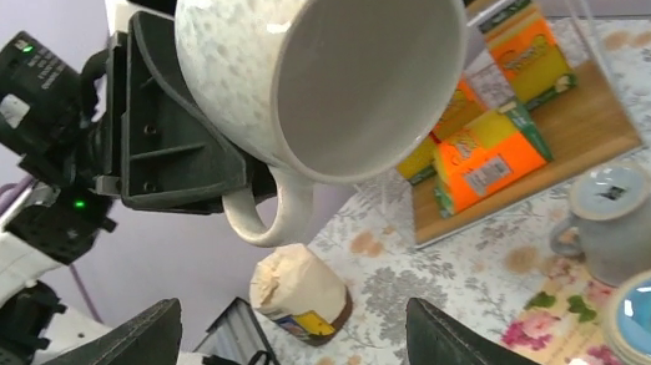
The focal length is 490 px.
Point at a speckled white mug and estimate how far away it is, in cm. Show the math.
Pixel: (323, 45)
Edges: (192, 92), (452, 92)
Span in pixels = 452 - 192 = 260 px
True span ≈ 9.2 cm
Distance from the camera = focal length × true span / span in pixels = 490 × 9.2 / 260 = 17.3 cm
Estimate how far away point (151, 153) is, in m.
0.240
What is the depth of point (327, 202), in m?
0.932
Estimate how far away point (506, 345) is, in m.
0.515
